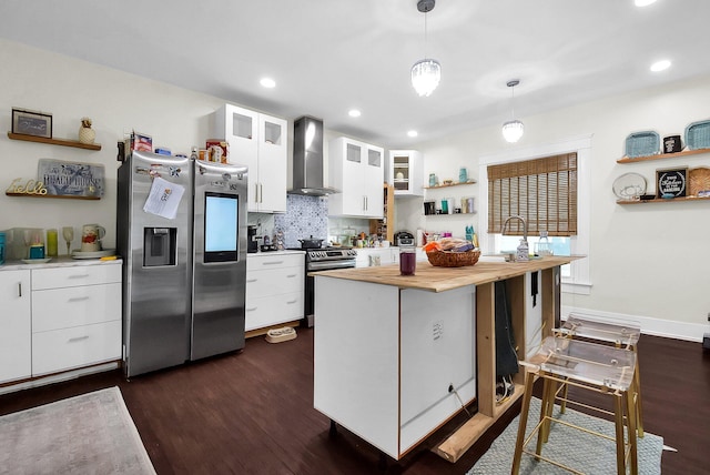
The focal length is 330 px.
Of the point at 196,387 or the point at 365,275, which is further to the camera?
the point at 196,387

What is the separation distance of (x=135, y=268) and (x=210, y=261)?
0.57 m

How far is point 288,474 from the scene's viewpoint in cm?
154

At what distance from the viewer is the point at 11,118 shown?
274 centimetres

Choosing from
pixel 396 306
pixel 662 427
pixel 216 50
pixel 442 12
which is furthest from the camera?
pixel 216 50

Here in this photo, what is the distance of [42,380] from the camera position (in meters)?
2.45

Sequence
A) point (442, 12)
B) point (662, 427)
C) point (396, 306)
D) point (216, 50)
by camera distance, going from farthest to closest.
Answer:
point (216, 50) → point (442, 12) → point (662, 427) → point (396, 306)

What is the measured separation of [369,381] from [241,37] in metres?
2.79

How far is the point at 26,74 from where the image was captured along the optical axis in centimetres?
279

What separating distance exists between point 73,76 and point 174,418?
124 inches

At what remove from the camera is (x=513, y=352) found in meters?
2.17

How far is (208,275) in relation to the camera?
9.65ft

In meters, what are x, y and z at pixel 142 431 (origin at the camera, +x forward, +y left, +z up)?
(1.88, 1.23, -1.12)

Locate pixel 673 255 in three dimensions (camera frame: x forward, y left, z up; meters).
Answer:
(3.46, -3.39, -0.19)

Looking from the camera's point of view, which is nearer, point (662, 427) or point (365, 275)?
point (365, 275)

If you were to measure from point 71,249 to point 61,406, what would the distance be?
4.87 feet

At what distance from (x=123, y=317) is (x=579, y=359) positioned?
319 centimetres

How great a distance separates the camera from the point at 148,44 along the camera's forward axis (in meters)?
2.80

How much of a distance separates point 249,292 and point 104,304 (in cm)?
123

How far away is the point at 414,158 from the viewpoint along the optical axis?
18.3 ft

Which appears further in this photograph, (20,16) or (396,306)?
(20,16)

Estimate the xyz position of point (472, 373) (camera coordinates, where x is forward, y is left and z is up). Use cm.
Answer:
(199, -72, -83)

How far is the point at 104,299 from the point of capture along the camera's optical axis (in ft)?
8.64
